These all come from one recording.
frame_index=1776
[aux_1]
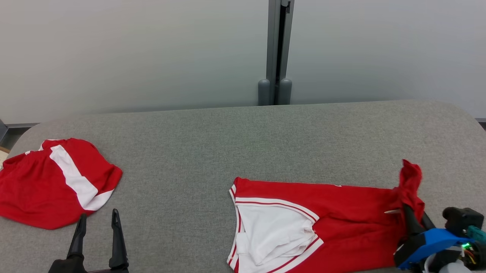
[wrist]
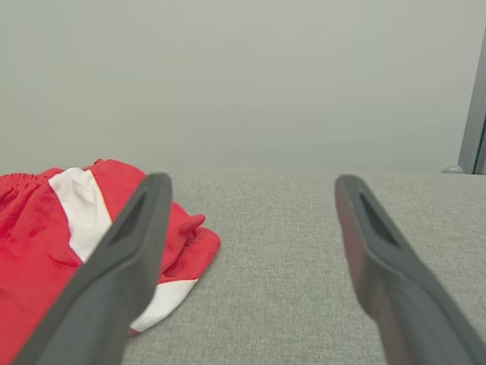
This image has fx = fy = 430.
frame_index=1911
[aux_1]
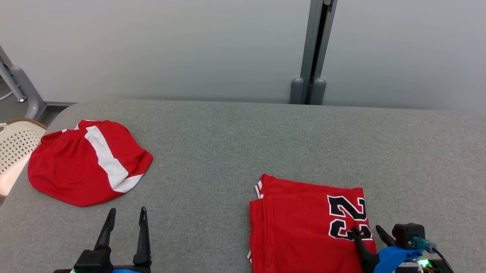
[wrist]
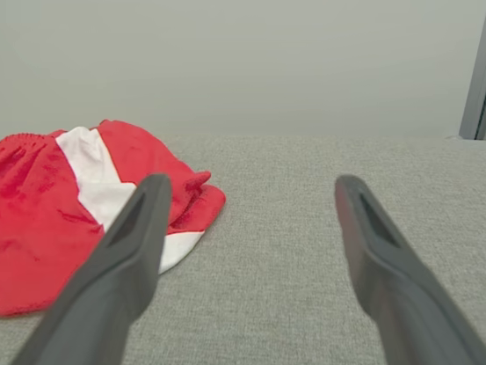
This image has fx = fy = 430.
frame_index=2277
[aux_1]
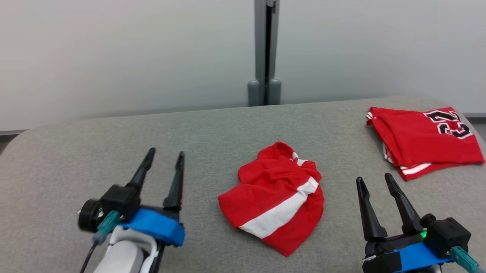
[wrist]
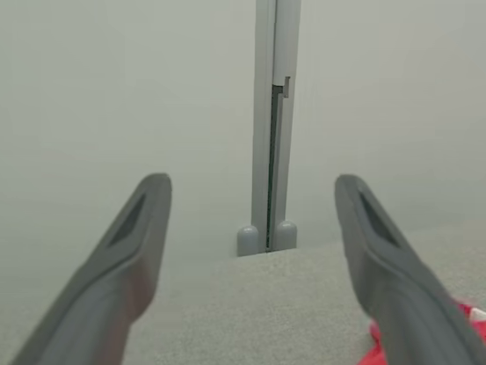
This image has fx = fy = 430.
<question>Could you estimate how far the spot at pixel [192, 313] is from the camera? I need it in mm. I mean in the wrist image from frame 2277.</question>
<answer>369</answer>
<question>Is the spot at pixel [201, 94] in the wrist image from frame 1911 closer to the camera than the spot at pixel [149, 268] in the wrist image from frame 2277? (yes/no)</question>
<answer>no</answer>
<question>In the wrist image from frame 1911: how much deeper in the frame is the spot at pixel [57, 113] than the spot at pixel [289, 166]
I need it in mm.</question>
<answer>451</answer>
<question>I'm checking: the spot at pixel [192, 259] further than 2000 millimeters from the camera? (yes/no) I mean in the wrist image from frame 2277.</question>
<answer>no</answer>
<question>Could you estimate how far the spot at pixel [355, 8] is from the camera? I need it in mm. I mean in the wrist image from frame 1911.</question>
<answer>654</answer>
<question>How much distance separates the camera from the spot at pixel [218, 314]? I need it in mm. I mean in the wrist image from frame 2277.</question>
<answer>368</answer>
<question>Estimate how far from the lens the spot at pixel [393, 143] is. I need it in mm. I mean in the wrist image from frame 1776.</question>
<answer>733</answer>
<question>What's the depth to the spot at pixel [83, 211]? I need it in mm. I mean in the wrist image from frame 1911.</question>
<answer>309</answer>
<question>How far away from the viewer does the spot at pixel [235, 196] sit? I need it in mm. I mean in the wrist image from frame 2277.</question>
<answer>724</answer>
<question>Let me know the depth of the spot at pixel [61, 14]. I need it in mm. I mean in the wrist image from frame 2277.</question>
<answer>557</answer>
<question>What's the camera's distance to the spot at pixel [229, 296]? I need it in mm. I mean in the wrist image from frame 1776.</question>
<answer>288</answer>
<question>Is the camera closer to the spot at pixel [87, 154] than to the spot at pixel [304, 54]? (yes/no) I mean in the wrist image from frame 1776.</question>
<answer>no</answer>
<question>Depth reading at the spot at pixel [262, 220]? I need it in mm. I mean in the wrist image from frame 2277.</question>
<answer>759</answer>
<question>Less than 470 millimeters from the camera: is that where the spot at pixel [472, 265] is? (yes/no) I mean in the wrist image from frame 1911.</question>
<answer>yes</answer>
